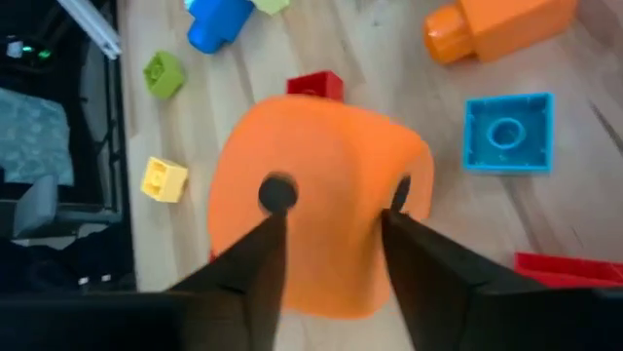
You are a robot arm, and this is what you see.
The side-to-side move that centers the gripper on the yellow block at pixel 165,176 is 13.2 cm left.
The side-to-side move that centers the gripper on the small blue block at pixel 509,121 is 7.4 cm right.
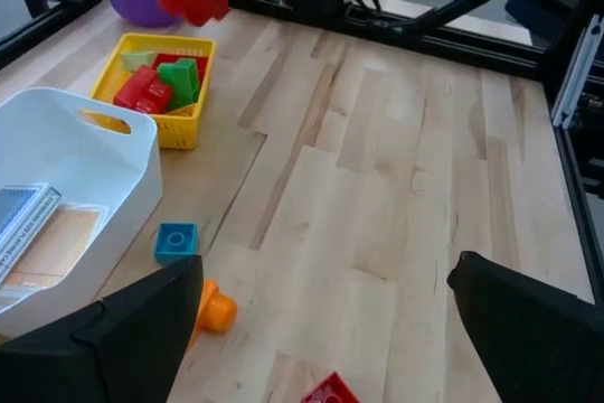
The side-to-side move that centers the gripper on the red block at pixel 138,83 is 17.2 cm left.
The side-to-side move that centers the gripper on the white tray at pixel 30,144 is 26.4 cm left.
